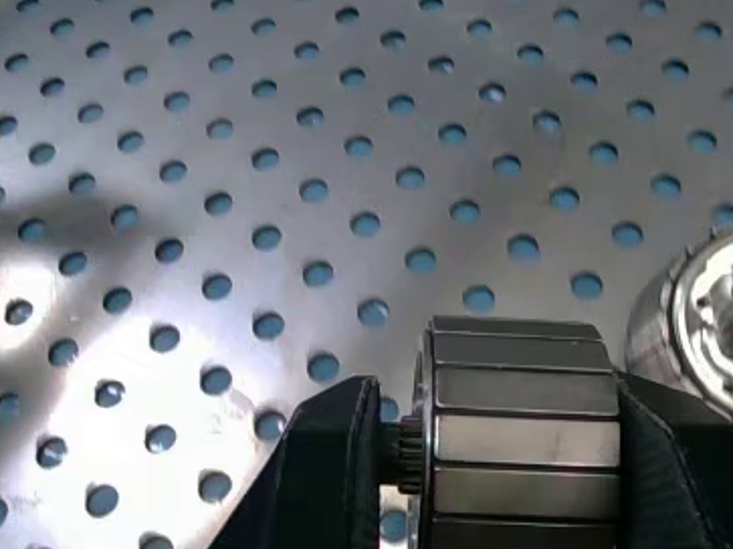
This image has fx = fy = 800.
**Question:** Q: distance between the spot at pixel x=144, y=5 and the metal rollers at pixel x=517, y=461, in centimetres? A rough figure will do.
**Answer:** 18 cm

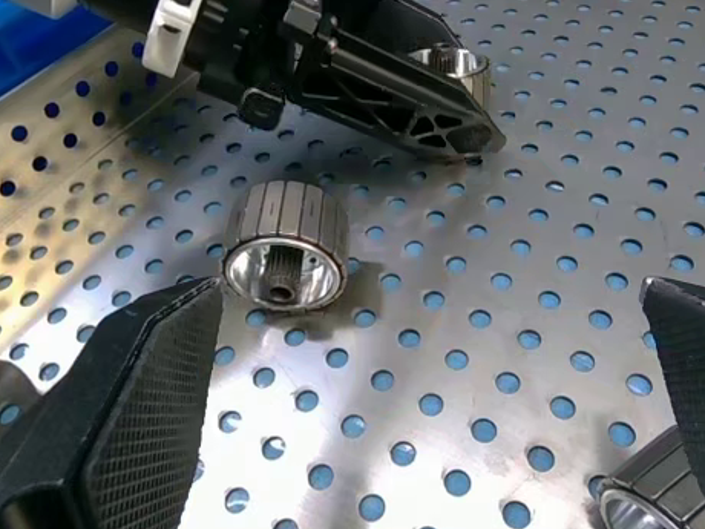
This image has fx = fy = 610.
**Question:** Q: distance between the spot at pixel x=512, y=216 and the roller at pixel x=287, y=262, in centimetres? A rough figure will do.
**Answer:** 8 cm

